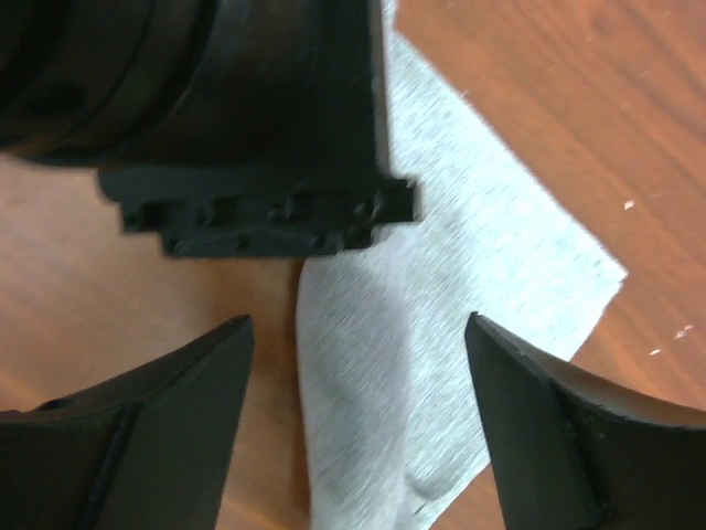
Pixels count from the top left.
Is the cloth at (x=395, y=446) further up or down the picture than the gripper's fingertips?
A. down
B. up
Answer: A
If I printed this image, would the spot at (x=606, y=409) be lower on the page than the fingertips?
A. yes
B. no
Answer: A
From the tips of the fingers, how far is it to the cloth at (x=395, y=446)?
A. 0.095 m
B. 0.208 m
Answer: A
